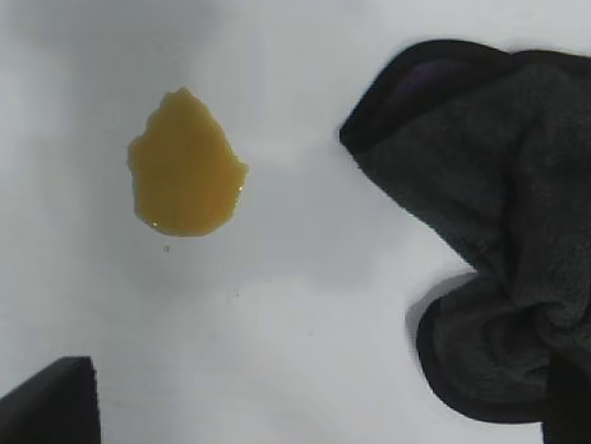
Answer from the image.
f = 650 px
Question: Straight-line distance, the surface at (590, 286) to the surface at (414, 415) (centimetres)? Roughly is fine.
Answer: Around 8 centimetres.

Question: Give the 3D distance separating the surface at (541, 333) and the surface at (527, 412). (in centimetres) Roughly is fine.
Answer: It comes to 3 centimetres.

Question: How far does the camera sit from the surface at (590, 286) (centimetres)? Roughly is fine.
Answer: Approximately 21 centimetres.

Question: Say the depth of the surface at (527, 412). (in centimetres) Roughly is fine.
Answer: I'd say 24 centimetres.

